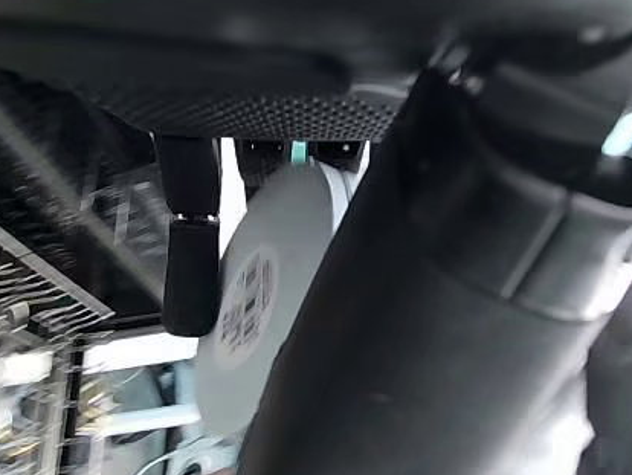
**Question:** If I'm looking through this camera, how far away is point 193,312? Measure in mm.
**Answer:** 144 mm, roughly.

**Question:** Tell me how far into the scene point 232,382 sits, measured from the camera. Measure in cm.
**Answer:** 12.2 cm.

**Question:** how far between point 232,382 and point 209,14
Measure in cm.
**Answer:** Just about 9.9 cm.

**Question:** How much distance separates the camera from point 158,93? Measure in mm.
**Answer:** It's 72 mm away.

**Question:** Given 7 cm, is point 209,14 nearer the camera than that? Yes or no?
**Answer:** yes

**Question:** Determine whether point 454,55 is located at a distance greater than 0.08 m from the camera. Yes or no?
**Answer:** no

